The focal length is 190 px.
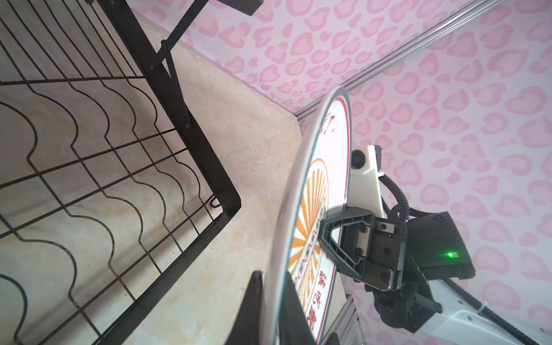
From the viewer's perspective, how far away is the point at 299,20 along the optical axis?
505mm

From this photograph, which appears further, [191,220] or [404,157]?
[404,157]

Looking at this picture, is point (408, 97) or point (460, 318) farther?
point (408, 97)

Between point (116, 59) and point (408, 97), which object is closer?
point (116, 59)

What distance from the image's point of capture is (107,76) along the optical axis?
11.10 inches

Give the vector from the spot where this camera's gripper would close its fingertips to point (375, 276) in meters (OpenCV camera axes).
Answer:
(0.102, 0.044, 0.091)

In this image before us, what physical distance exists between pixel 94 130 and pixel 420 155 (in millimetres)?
837

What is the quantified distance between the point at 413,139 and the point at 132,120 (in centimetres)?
79.4

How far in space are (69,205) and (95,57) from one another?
205 millimetres

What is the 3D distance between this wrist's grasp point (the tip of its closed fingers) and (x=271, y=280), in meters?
0.03

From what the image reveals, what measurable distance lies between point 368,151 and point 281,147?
1.464 feet

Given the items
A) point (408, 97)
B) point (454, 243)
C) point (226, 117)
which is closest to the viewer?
point (454, 243)

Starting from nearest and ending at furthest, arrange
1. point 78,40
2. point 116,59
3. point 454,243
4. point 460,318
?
point 454,243, point 460,318, point 78,40, point 116,59

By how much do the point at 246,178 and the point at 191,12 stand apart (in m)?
0.30

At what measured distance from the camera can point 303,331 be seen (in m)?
0.06

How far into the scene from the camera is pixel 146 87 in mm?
326

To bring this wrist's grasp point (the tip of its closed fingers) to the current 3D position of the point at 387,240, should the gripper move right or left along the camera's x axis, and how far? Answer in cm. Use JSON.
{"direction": "right", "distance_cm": 12.0}

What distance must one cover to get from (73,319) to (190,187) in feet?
0.63

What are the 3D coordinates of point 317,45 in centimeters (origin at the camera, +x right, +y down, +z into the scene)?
(14.6, -36.3, 59.0)

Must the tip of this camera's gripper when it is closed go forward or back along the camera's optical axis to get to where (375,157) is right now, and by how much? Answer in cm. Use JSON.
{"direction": "forward", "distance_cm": 13.0}

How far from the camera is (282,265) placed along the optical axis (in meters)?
0.07

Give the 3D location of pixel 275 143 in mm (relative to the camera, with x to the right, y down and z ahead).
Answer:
(18, -88, 631)

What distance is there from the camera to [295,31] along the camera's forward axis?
53.0 centimetres

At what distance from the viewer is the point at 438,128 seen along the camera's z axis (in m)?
0.62

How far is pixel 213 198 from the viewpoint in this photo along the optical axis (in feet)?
1.16

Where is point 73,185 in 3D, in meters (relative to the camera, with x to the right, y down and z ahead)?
(-0.221, 0.015, 0.217)

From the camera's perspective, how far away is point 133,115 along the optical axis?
294 millimetres
